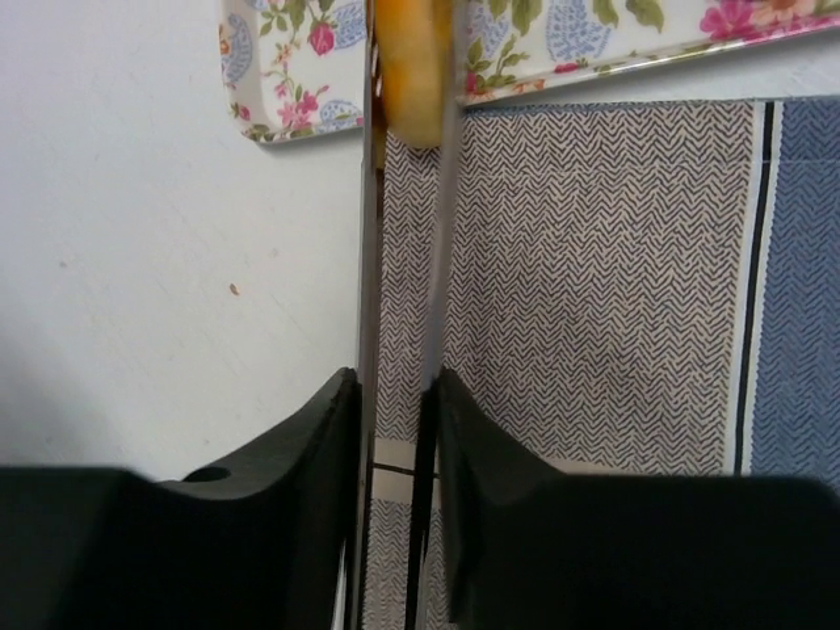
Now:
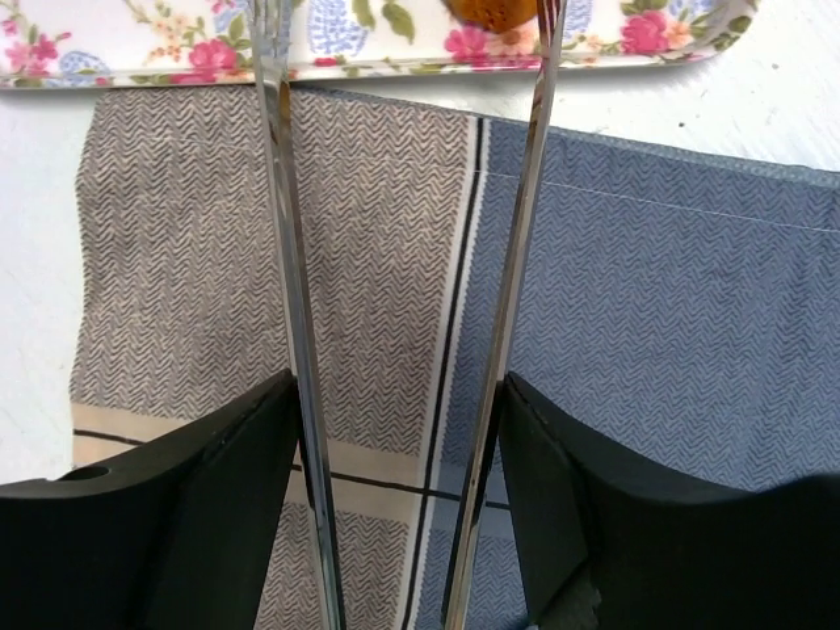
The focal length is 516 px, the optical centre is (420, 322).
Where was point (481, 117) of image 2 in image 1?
[769, 101]
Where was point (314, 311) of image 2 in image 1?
[585, 333]
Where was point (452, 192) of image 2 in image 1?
[736, 189]
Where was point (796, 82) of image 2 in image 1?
out of view
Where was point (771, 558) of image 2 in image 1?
on the gripper
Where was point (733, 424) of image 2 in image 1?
out of view
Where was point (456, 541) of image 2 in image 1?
hidden
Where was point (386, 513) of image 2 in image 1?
hidden
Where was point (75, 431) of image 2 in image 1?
hidden
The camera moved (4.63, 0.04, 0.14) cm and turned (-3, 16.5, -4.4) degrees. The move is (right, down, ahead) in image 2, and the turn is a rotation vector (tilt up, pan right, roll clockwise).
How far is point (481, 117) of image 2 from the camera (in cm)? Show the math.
In image 1: (769, 101)
Lens distortion: small
With the camera's turn undone = (769, 101) rotated by (3, -16.5, 4.4) degrees = (602, 120)
Disparity in x = 602 - 481 = 121 px
Pixels from centre = 602 - 420 = 182 px
Depth = (focal length * move right - pixels from centre * move ahead) / disparity = (516 * 4.63 - 182 * 0.14) / 121 = (2389.08 - 25.48) / 121 = 2363.6 / 121 = 19.5 cm
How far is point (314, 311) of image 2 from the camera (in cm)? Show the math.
In image 1: (585, 333)
Lens distortion: small
With the camera's turn undone = (585, 333) rotated by (3, -16.5, 4.4) degrees = (431, 312)
Disparity in x = 431 - 314 = 117 px
Pixels from centre = 431 - 420 = 11 px
Depth = (focal length * move right - pixels from centre * move ahead) / disparity = (516 * 4.63 - 11 * 0.14) / 117 = (2389.08 - 1.54) / 117 = 2387.54 / 117 = 20.4 cm
